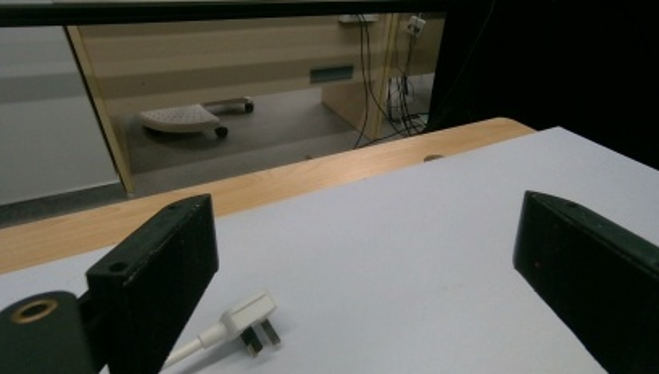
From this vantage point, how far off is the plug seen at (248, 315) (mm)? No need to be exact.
Approx. 232mm.
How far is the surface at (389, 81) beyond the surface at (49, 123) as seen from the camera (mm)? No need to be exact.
Approx. 574mm.
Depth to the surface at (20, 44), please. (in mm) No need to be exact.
Approx. 962mm.
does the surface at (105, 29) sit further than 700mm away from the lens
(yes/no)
Yes.
